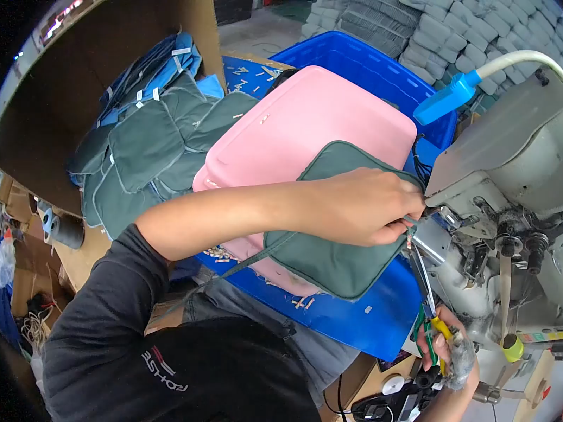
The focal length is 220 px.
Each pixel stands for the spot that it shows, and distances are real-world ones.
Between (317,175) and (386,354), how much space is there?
0.38 m

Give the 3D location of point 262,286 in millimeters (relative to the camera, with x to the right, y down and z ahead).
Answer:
(-36, 140, 385)

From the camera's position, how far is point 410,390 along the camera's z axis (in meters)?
0.46

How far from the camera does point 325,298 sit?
0.37 m

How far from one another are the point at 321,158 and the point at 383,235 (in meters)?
0.14

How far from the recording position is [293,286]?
333 mm

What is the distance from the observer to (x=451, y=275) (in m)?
0.24

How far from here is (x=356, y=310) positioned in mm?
363

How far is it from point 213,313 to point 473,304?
0.52 meters

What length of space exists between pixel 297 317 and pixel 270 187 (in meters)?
0.27

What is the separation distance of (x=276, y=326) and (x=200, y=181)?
33.8 centimetres

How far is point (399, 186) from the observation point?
0.587ft

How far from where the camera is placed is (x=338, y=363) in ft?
1.41

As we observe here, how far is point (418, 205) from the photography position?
0.18 meters

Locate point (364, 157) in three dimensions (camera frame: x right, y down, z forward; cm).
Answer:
(12.2, -8.0, 29.8)

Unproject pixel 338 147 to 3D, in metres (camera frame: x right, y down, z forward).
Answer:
(0.083, -0.096, 0.307)

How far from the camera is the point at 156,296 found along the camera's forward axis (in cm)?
22.6

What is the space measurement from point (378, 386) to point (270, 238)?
69.5cm
